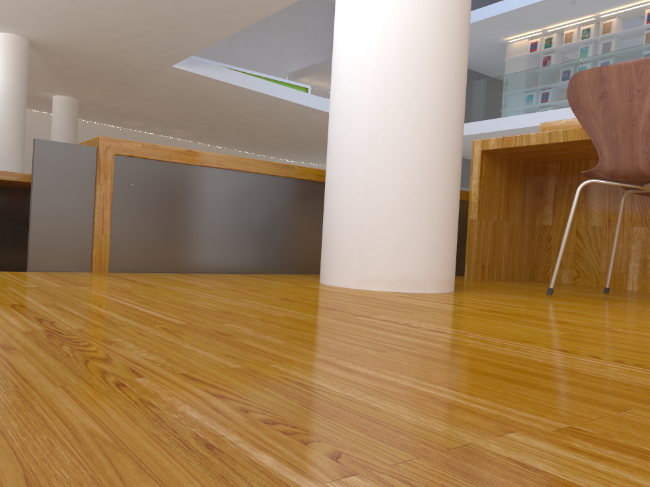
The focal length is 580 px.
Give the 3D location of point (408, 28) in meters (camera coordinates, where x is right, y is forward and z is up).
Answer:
(0.24, 1.65, 0.61)

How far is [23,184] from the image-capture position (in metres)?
3.48

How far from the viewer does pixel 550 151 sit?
7.84 ft

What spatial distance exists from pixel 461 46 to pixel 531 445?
5.00 feet

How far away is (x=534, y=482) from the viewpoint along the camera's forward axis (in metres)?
0.35

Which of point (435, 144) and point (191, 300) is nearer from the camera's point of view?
point (191, 300)

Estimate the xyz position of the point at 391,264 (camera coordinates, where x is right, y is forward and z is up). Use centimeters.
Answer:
(19, 166, -6)

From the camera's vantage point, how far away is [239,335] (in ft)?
2.64

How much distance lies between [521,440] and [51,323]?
650 mm

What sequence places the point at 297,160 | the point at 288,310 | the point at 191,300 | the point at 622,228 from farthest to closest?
the point at 297,160, the point at 622,228, the point at 191,300, the point at 288,310

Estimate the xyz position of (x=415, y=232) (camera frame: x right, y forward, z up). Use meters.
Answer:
(0.26, 1.66, 0.03)

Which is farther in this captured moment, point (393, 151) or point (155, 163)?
point (155, 163)

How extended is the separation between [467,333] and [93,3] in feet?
22.3

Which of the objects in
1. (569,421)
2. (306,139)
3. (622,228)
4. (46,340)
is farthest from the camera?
(306,139)

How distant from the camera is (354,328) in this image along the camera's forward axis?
0.92 metres

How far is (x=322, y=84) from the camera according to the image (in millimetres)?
15141

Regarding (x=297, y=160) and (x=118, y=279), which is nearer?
(x=118, y=279)

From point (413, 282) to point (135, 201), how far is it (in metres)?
0.90

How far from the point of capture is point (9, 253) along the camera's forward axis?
3859 millimetres

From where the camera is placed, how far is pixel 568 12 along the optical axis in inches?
383

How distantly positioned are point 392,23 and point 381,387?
1.34m

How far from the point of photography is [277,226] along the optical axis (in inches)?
85.0

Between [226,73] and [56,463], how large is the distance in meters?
9.17
